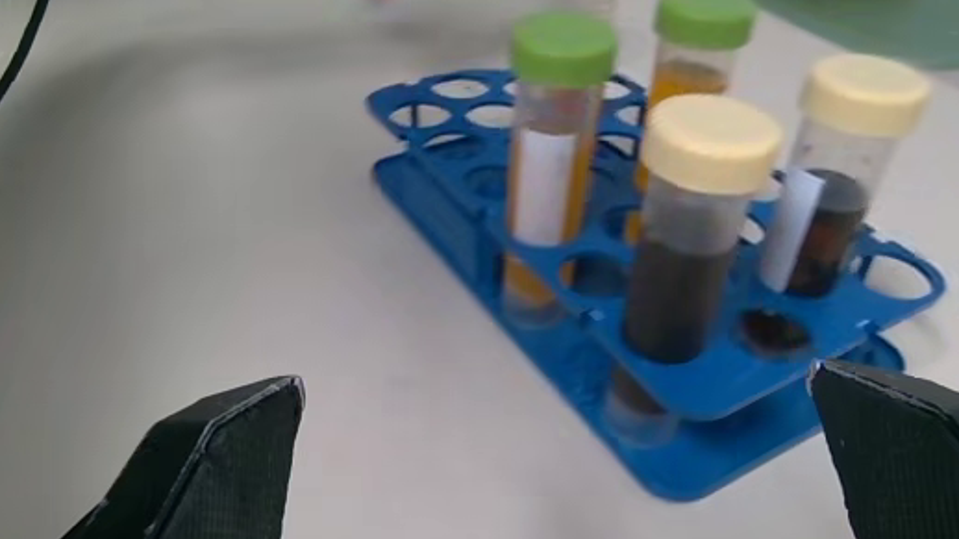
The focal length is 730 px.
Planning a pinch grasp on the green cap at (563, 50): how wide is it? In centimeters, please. 3 cm
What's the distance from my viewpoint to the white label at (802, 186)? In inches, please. 9 in
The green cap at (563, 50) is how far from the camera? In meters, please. 0.22 m
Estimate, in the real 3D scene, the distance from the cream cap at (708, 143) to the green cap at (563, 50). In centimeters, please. 7 cm
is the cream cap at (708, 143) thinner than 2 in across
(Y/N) Y
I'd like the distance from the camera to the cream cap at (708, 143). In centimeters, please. 18 cm
